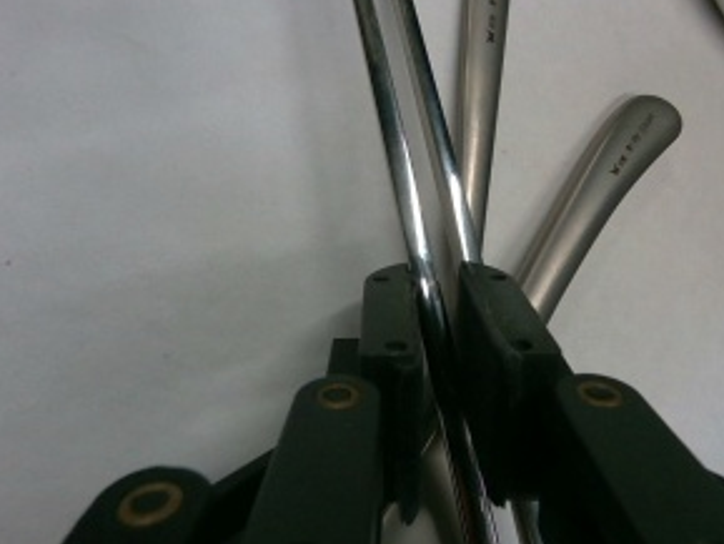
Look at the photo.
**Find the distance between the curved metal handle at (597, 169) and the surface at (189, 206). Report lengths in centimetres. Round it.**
Roughly 11 centimetres

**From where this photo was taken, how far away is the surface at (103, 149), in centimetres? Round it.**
Roughly 10 centimetres

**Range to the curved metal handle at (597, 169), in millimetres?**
Roughly 146 millimetres

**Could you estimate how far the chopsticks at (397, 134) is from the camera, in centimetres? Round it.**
Roughly 12 centimetres

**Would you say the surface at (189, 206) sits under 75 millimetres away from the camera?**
No

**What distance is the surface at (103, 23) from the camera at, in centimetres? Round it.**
Roughly 10 centimetres

